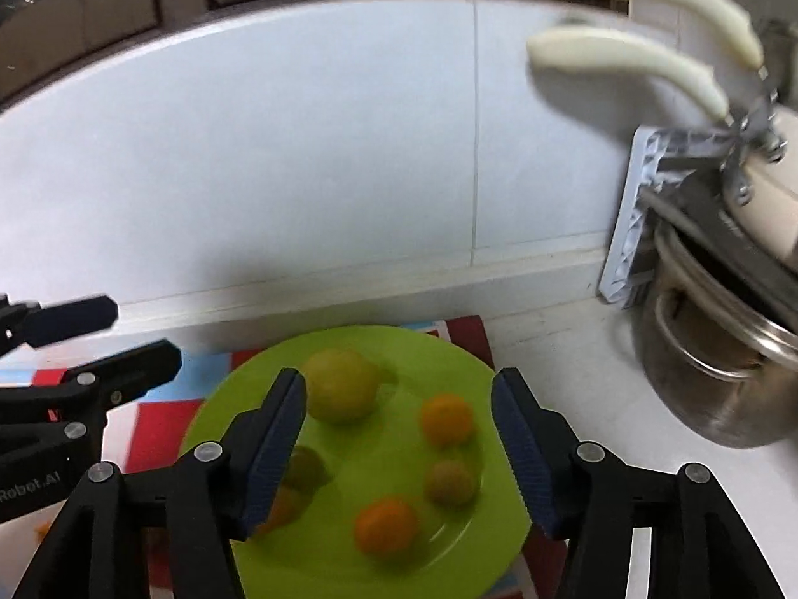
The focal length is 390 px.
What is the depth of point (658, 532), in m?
0.06
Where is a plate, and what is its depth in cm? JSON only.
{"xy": [306, 582], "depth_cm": 15.2}
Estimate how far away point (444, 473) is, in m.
0.20
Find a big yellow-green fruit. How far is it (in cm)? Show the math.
Position in the image: (341, 381)
Edge pixels: (335, 348), (349, 422)
Apparent span = √((349 - 335)² + (422 - 348)²) = 75 px
Physical span ≈ 4.8 cm
Distance from the camera = focal length × physical span / apparent span = 390 × 4.8 / 75 = 25.0 cm
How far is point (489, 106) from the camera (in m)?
0.24
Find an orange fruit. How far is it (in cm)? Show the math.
Position in the image: (447, 415)
Edge pixels: (420, 425), (473, 414)
Apparent span = √((473 - 420)² + (425 - 414)²) = 54 px
Physical span ≈ 3.2 cm
Distance from the camera = focal length × physical span / apparent span = 390 × 3.2 / 54 = 23.1 cm
